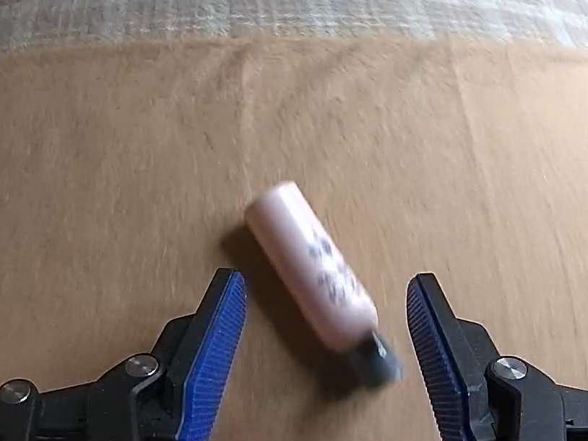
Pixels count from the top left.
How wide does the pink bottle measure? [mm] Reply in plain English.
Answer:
My estimate is 19 mm.
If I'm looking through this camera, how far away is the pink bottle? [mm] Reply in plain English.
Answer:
The camera is 126 mm from the pink bottle.
